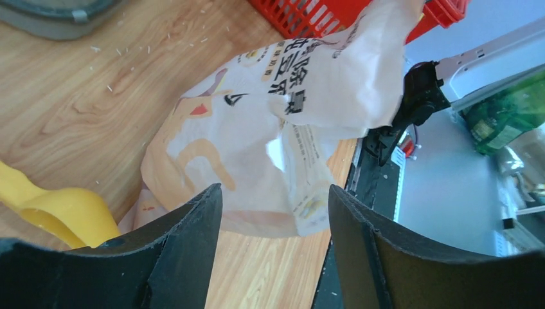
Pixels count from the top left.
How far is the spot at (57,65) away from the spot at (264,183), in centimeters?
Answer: 30.3 centimeters
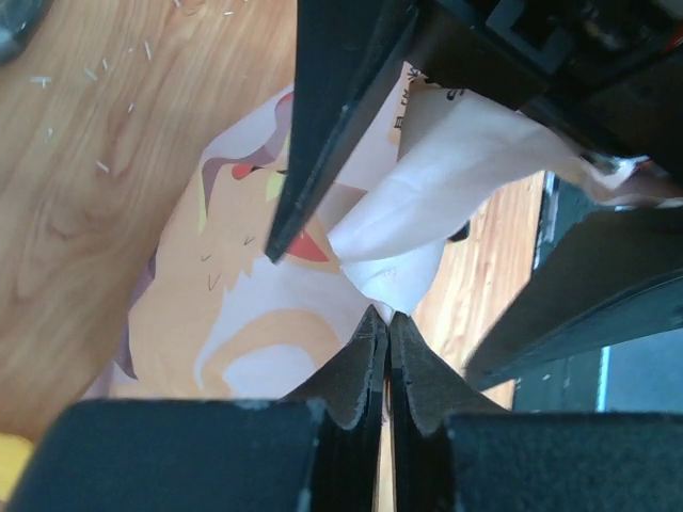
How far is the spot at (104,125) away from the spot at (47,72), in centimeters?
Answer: 4.0 centimeters
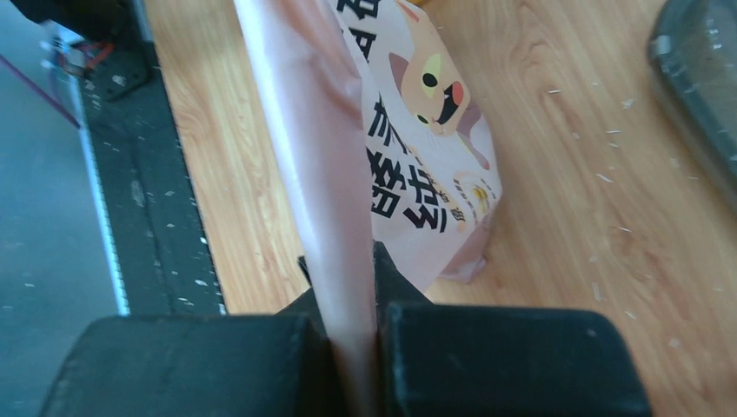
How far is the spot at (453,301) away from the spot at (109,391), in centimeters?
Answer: 31.7 centimeters
